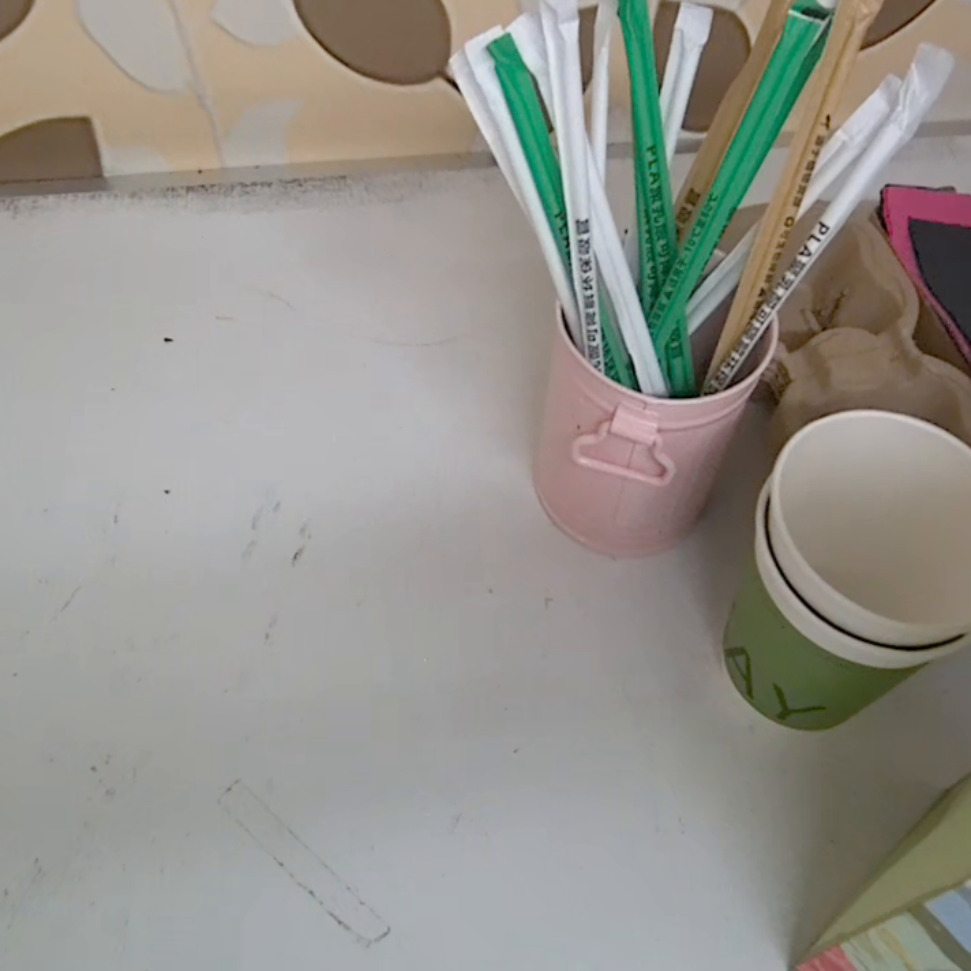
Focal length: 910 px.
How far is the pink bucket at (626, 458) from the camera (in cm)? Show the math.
True span ~ 8.2 cm
Edge pixels: (543, 418), (726, 445)
Span in the image = sqrt((726 - 543)**2 + (445 - 418)**2) = 185 px
Depth = focal length * true span / span in the image = 910 * 8.2 / 185 = 40.3 cm
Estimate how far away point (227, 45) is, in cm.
56.8
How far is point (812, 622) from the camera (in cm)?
32.2
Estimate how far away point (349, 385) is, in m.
0.515
